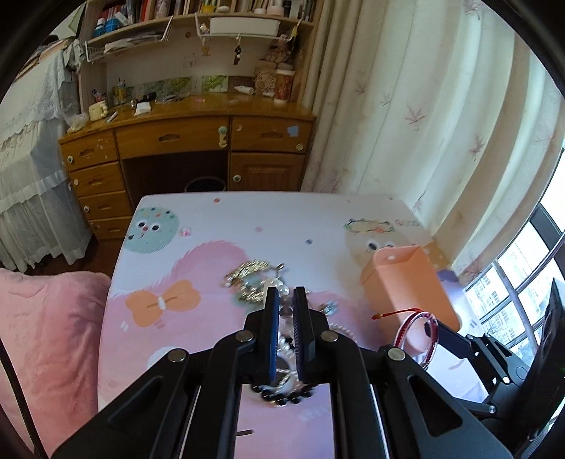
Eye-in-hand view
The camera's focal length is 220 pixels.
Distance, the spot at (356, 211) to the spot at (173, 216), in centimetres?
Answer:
Somewhere around 38.1 cm.
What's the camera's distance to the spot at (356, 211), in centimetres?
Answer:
46.6 cm or so.
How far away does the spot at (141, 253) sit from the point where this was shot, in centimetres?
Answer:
Somewhere near 30.1 cm.
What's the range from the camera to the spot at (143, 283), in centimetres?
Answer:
Somewhere near 26.8 cm.
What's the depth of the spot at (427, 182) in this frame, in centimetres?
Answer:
The spot at (427, 182) sits about 45.3 cm away.
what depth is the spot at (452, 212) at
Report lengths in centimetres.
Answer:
The camera is 37.2 cm from the spot at (452, 212).
